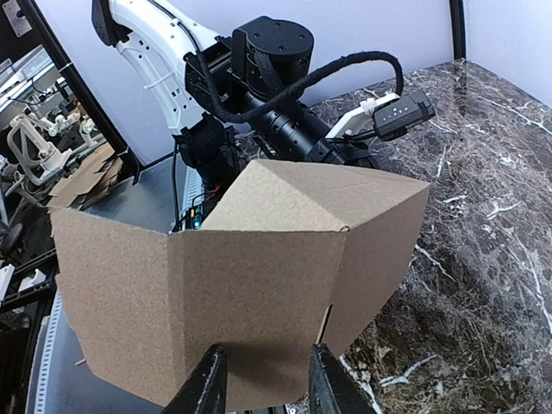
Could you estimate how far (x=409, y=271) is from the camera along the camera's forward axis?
34.3 centimetres

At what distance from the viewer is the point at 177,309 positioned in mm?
86

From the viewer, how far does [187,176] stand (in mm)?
665

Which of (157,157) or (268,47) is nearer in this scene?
(268,47)

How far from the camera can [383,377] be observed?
10.66 inches

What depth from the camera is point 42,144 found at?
99.3cm

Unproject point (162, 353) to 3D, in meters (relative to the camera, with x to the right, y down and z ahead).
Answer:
(-0.038, 0.052, 0.092)

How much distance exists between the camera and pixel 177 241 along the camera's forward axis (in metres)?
0.080

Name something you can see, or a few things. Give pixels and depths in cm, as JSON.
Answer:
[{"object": "box", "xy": [259, 293], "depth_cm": 9.3}]

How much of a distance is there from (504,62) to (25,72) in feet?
4.228

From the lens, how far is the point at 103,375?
105mm

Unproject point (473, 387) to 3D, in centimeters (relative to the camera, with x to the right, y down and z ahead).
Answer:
(21.9, 19.0, 22.1)

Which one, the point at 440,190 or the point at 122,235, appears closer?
the point at 122,235

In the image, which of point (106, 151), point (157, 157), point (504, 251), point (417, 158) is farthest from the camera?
point (106, 151)

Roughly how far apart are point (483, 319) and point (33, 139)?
1503 millimetres

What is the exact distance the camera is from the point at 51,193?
2.912ft

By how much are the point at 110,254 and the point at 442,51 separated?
955 millimetres

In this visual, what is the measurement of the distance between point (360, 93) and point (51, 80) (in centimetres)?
85.4
